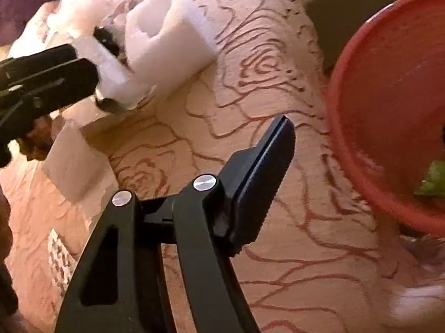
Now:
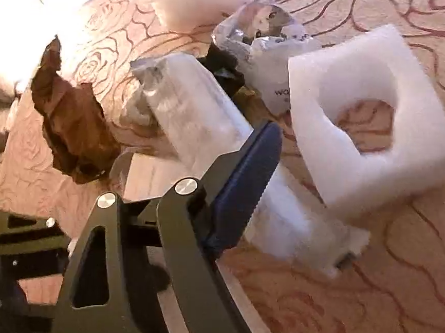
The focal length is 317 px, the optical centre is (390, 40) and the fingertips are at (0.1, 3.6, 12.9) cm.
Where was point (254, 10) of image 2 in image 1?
[122, 6]
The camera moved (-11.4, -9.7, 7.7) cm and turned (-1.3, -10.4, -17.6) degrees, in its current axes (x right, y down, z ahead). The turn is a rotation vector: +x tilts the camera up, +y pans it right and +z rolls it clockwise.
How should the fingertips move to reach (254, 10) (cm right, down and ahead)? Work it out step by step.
In image 1: (122, 6)
Lens distortion: too large to triangulate
Depth by eye ≈ 21.2 cm
Right of the camera ≈ -9.7 cm
Down from the camera ≈ -2.2 cm
Offset = (right, down, depth) − fingertips = (-9.7, -2.2, 21.2) − (0.1, 3.6, 12.9) = (-9.8, -5.8, 8.3) cm
Between the fingers? no
